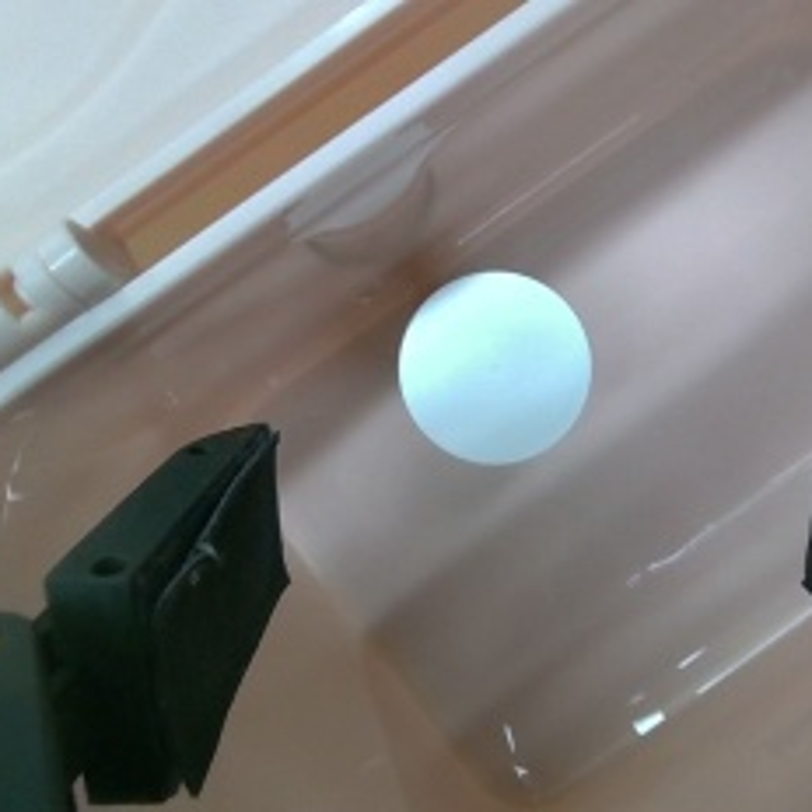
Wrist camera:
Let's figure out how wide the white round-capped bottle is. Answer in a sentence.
That'd be about 40 millimeters.
